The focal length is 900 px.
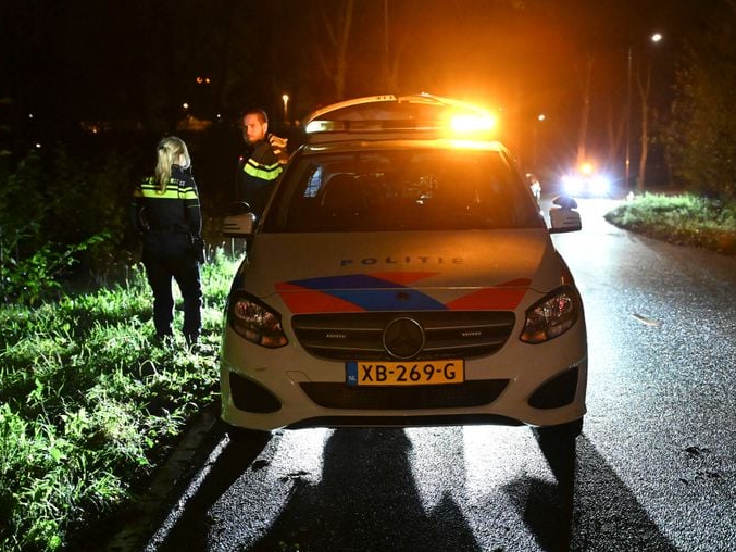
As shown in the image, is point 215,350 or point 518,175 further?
point 215,350

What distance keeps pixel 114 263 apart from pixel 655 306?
750 centimetres

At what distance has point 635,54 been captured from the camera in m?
51.2

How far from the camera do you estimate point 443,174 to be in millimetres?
6007

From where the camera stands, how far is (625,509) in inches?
162

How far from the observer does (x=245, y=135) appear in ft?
27.1

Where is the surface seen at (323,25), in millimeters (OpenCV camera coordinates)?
(-1613, -9078, 32664)

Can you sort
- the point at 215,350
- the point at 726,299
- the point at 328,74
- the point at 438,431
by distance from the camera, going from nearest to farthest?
1. the point at 438,431
2. the point at 215,350
3. the point at 726,299
4. the point at 328,74

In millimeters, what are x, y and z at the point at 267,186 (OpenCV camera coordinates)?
(-896, -804, 8090)

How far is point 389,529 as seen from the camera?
12.9ft

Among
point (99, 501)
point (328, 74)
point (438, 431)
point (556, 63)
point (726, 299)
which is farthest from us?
point (556, 63)

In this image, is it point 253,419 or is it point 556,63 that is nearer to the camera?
point 253,419

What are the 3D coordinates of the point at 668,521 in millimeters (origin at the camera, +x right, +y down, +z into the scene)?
(1332, 1088, 3972)

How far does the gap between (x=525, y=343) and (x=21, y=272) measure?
6.14 metres

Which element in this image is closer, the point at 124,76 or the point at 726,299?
the point at 726,299

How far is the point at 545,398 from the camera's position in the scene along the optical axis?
4425 mm

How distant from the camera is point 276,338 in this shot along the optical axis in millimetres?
4490

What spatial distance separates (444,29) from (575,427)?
33103mm

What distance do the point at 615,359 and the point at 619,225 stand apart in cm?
1729

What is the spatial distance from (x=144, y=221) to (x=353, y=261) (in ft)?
9.07

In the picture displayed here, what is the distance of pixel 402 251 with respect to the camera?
496 cm

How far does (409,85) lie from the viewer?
133ft

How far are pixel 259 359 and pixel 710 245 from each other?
15046mm
